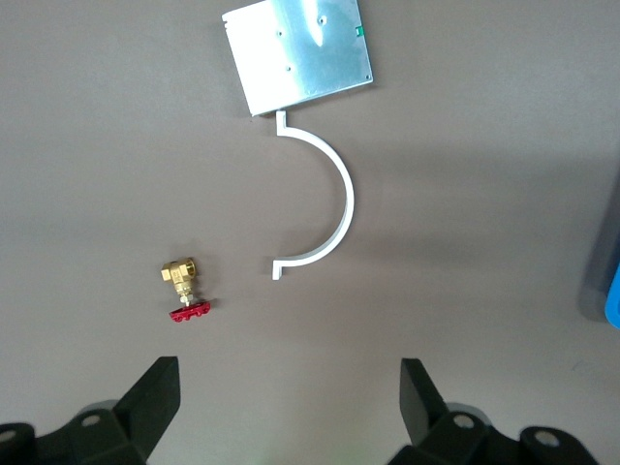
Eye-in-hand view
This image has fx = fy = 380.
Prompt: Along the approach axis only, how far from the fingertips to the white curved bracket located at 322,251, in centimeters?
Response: 28.7 cm

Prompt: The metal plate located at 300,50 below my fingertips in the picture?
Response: no

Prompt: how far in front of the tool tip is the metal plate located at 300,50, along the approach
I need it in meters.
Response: 0.228 m

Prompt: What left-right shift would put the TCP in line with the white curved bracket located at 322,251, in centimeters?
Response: right 2.1 cm

